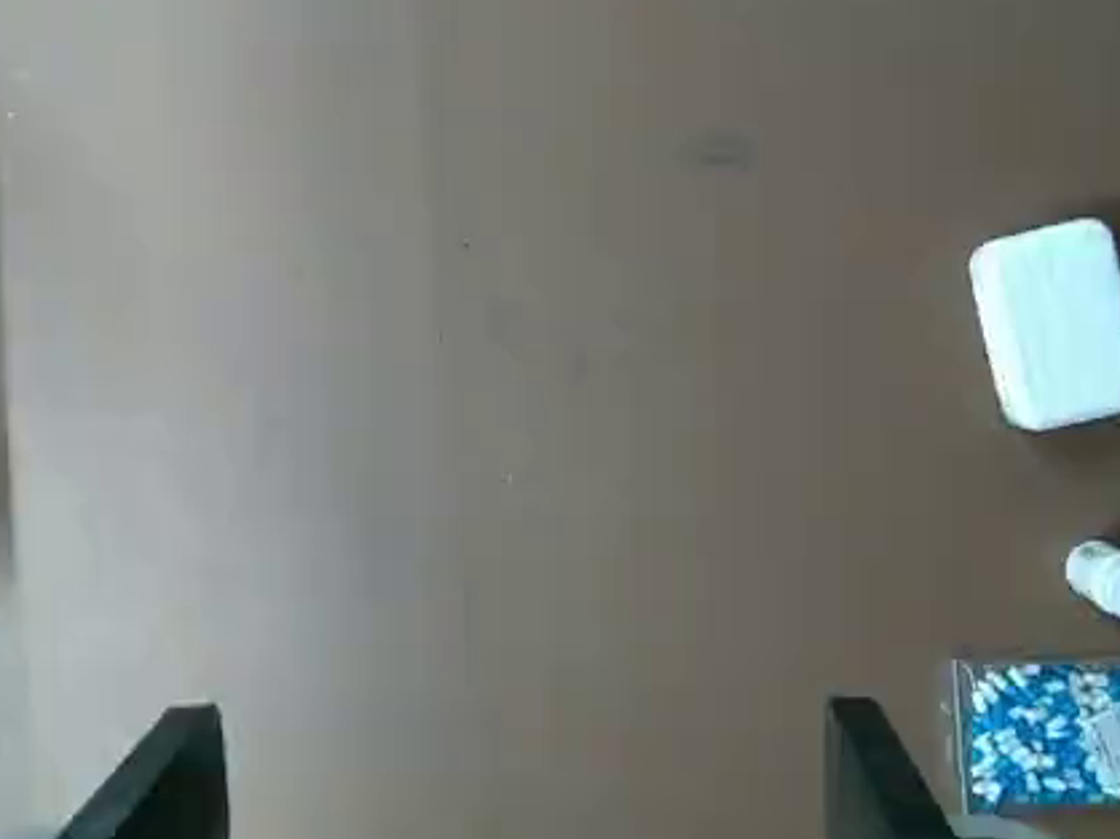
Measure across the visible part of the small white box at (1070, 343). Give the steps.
True size ~ 10.6 cm
Opposite edges: (1045, 229), (1088, 420)
Apparent size = sqrt((1088 - 1045)**2 + (420 - 229)**2) = 196 px
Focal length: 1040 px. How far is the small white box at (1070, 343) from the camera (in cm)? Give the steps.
Depth = focal length * true size / apparent size = 1040 * 10.6 / 196 = 56.2 cm
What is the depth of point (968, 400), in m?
0.598
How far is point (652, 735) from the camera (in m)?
0.616
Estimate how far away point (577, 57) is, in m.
0.613
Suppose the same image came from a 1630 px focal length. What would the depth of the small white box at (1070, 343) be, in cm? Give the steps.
Depth = focal length * true size / apparent size = 1630 * 10.6 / 196 = 88.2 cm
